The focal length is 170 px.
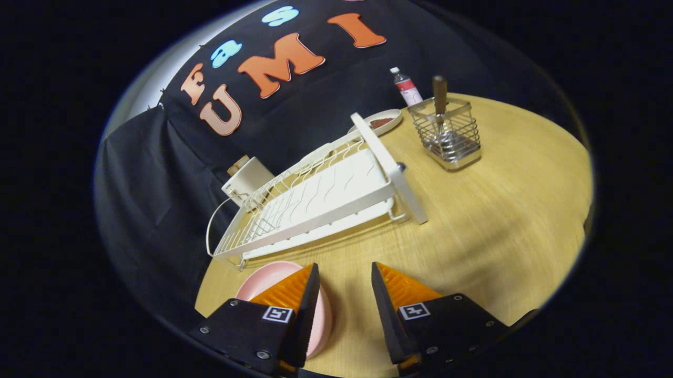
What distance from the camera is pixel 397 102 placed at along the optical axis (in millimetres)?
594

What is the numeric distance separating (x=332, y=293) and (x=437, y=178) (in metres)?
0.221

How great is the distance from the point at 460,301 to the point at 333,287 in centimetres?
14.6

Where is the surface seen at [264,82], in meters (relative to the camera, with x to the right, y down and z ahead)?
(-0.342, -0.584, 0.546)

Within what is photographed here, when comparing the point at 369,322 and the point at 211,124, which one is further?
the point at 211,124

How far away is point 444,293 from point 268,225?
39.6 cm

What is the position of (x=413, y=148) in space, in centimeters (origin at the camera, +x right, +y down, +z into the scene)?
(15.1, -11.5, 32.7)

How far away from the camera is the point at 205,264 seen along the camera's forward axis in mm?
667

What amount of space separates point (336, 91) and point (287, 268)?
2.352ft

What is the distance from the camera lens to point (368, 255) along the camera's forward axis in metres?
0.185

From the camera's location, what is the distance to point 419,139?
1.121 ft

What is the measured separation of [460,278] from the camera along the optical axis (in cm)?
10.3

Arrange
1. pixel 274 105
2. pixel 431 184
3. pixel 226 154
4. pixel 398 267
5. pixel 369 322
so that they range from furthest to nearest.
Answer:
pixel 226 154 > pixel 274 105 > pixel 431 184 > pixel 398 267 > pixel 369 322

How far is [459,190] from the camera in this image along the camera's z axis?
0.179 m

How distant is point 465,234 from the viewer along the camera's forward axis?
13.3cm

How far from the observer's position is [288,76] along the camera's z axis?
1.755ft

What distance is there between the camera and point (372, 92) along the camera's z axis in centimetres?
57.5

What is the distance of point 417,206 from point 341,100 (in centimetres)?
65.7

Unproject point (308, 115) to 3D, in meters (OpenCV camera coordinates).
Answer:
(-0.141, -0.401, 0.668)

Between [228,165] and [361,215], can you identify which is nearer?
[361,215]

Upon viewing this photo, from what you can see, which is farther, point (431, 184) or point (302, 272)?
point (431, 184)

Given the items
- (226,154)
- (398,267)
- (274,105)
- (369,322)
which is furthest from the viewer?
(226,154)

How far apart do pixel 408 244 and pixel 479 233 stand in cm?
7.8
